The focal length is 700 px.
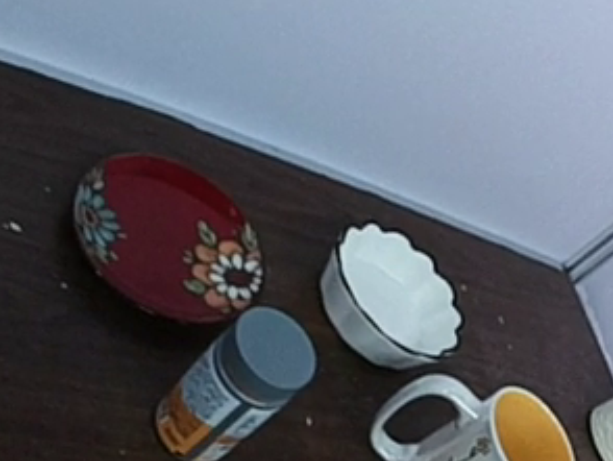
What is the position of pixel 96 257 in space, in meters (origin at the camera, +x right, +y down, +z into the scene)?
(-0.143, 0.017, 0.466)

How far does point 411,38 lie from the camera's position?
65.4 centimetres

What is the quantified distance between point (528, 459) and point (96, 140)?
1.380ft

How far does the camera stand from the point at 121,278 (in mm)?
474

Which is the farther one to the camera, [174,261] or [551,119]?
[551,119]

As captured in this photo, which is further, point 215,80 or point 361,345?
point 215,80

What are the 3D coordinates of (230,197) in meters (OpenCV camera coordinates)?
(-0.067, -0.029, 0.614)

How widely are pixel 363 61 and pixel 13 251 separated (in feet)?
1.24

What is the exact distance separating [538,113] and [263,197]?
1.111 ft

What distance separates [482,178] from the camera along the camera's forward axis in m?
0.82

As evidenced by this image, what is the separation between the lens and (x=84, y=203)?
48.8 cm

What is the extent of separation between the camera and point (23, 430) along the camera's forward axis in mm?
370

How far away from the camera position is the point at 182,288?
1.652ft

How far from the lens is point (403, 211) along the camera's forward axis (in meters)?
0.78

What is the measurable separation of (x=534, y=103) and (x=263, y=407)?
52.2cm

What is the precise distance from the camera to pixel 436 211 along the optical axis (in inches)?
32.48

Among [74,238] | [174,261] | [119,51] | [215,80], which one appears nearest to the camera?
[74,238]

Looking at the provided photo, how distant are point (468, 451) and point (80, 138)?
1.250ft

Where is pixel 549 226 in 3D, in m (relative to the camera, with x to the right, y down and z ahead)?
(0.330, -0.009, 0.918)

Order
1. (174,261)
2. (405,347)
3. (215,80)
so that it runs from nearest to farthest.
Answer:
(174,261) → (405,347) → (215,80)

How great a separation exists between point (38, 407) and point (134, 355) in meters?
0.08

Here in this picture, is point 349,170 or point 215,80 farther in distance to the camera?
point 349,170

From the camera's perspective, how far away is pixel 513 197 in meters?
0.86
